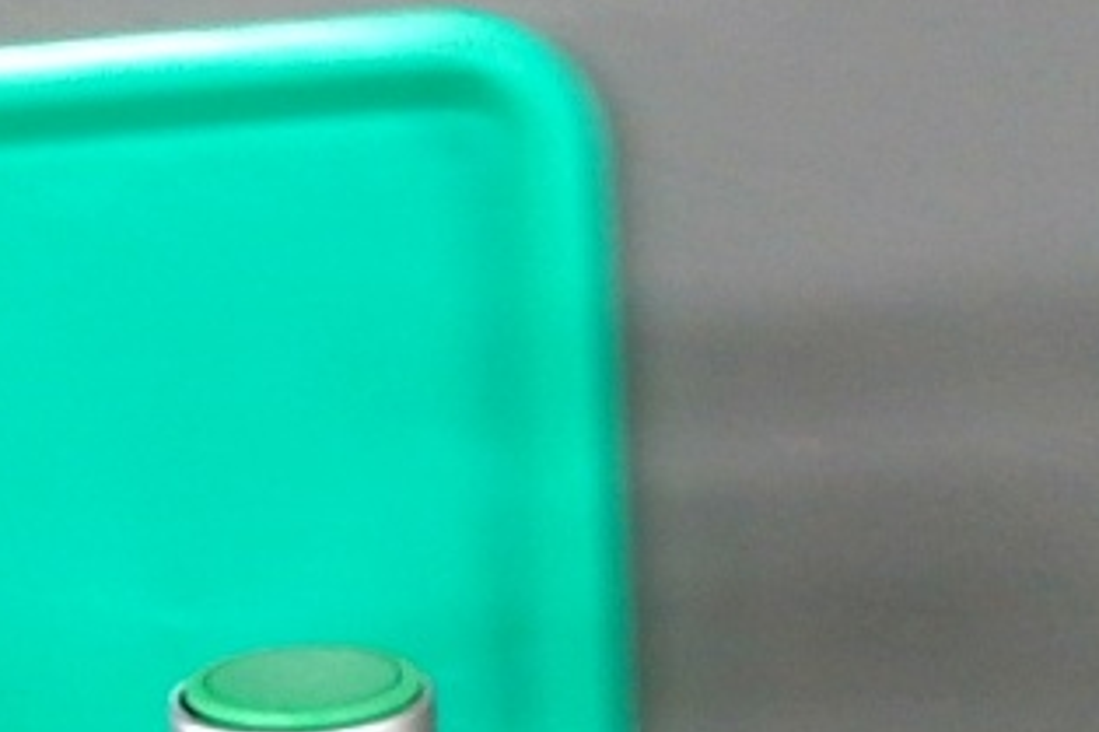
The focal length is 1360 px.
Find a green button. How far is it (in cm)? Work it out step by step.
Position in the image: (306, 688)
Edge pixels: (183, 689), (421, 689)
Size in pixels = 421 - 183 = 238 px
Real size ~ 2.6 cm
Distance from the camera = focal length * real size / size in pixels = 1360 * 2.6 / 238 = 14.9 cm
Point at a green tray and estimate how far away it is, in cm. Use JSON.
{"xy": [78, 373], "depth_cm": 39.2}
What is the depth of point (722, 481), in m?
0.391
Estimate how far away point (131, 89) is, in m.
0.345
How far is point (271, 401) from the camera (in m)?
0.390
